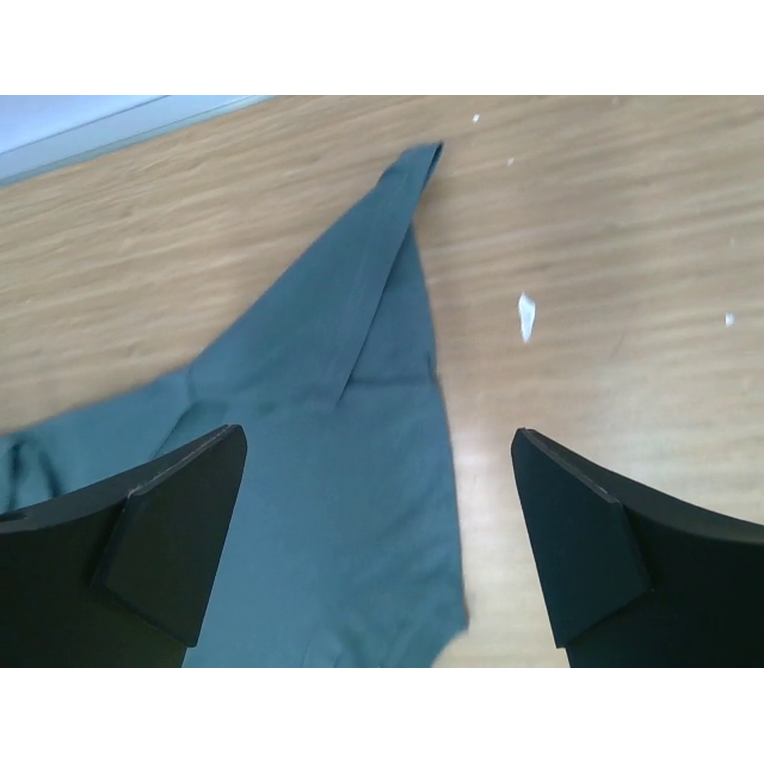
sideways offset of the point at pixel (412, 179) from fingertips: Right 2.0 centimetres
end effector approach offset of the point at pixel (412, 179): 21.5 centimetres
